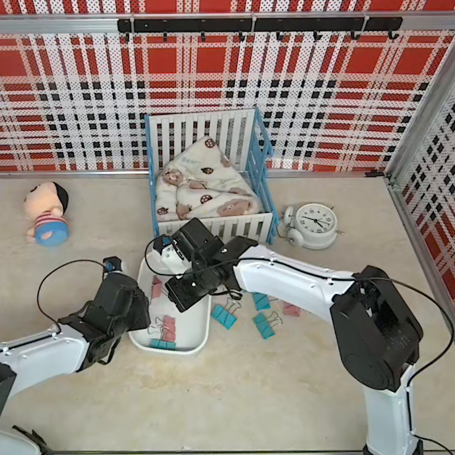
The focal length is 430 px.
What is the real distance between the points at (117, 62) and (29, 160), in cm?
43.0
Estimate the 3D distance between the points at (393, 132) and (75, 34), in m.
0.864
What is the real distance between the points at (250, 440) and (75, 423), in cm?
33.3
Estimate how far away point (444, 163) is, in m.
1.058
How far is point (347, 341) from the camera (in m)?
0.517
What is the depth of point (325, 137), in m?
1.210
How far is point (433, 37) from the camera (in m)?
0.959
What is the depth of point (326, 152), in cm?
123.9
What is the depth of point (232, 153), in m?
1.196
